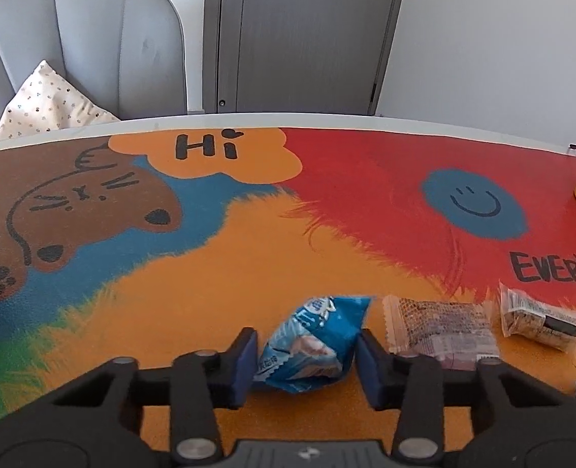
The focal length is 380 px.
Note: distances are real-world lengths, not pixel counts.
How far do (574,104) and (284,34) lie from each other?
1.238 meters

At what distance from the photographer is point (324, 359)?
13.0cm

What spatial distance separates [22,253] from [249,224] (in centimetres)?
14.4

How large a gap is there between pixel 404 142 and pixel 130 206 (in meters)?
0.239

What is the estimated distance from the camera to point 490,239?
23.8cm

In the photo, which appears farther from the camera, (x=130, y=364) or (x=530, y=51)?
(x=530, y=51)

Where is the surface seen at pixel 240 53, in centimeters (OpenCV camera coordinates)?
(-21.9, -80.2, 153.8)

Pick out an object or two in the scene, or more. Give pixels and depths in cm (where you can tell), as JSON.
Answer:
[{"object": "clear-wrapped dark bar", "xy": [541, 317]}, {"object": "grey chair", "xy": [68, 55], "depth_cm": 57.7}, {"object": "light blue snack packet", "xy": [312, 347], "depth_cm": 13.2}]

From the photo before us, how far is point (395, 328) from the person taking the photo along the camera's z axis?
16.4 centimetres

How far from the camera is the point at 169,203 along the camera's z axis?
233 millimetres

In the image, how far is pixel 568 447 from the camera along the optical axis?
0.153ft

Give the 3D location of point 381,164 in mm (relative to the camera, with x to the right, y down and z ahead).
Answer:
(74, -56, 292)

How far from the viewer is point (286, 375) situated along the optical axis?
13.1 cm

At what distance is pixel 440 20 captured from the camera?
3.795 feet

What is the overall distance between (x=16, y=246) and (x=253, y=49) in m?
1.575

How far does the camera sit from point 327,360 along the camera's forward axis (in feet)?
0.427

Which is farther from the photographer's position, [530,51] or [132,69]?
[530,51]

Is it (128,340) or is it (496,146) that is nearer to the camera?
(128,340)
